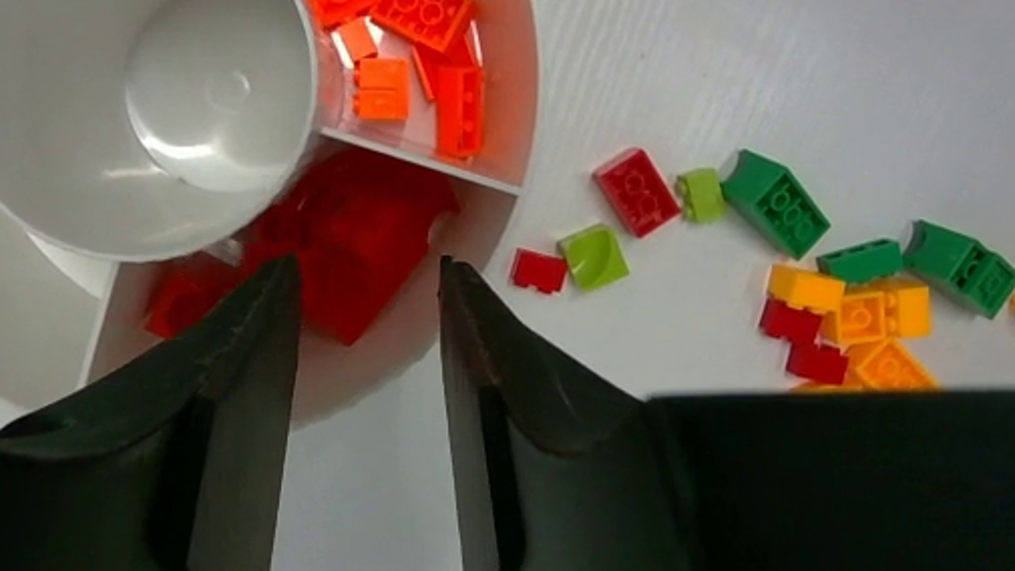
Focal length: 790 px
Query: Say someone nudges the central cup at pixel (x=133, y=63) straight toward the middle of the picture. Would it slide left or right?
Result: right
Query: To get the central cup at pixel (x=133, y=63) sliding away from the green brick at pixel (x=591, y=250), which side of it do I hit, left or right, camera view?
Result: right
